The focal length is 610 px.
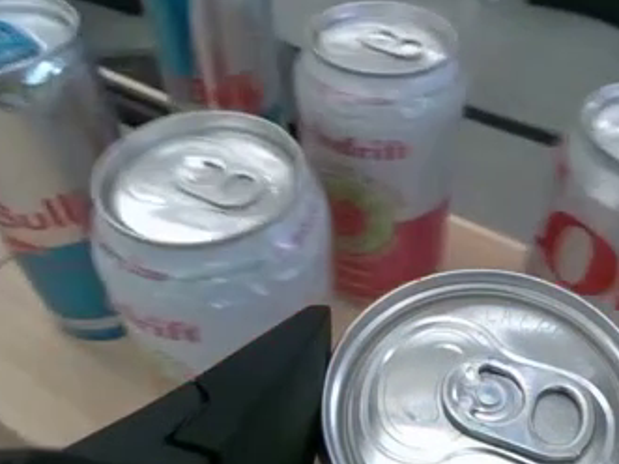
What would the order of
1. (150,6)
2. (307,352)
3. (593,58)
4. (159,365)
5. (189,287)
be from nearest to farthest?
(307,352)
(189,287)
(159,365)
(150,6)
(593,58)

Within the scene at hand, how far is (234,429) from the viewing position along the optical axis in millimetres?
68

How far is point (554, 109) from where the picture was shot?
1.999 meters

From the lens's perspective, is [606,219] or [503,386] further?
[606,219]

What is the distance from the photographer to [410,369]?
96mm

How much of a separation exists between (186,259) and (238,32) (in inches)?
5.36

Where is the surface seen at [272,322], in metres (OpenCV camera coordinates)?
(-0.010, 0.026, 0.176)

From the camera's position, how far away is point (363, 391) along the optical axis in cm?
9.4

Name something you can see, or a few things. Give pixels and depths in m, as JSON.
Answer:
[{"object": "canned beverage", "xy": [490, 412], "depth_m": 0.089}]

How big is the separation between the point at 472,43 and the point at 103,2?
1368 mm

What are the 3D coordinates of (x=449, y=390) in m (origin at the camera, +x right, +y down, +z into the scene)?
(0.022, 0.025, 0.092)

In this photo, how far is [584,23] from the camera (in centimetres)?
245.8

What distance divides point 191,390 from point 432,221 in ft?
0.643

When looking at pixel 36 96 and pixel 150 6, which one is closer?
pixel 36 96

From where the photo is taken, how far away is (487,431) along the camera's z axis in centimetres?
8.6

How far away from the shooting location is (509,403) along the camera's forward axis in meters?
0.089

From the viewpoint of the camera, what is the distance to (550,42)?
7.670 ft

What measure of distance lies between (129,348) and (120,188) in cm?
13.0
